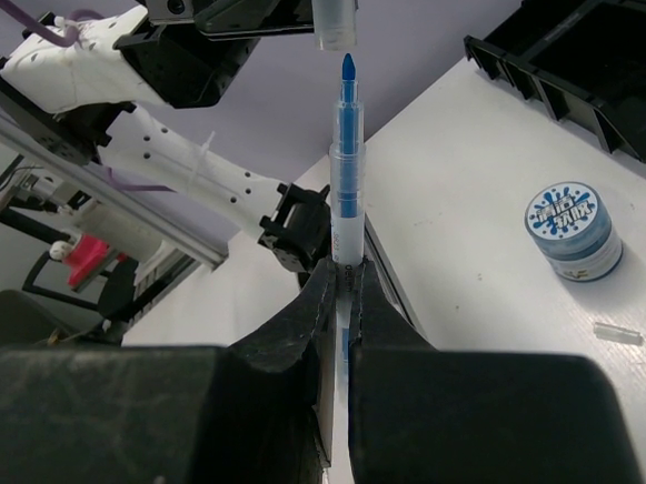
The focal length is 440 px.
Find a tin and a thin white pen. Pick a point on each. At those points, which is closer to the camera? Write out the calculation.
Tin: pixel (573, 229), depth ~ 35.3 cm
Thin white pen: pixel (346, 190), depth ~ 12.3 cm
Compare the depths: 12.3 < 35.3
Closer: thin white pen
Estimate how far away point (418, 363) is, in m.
0.033
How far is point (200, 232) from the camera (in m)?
0.848
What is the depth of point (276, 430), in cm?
5.3
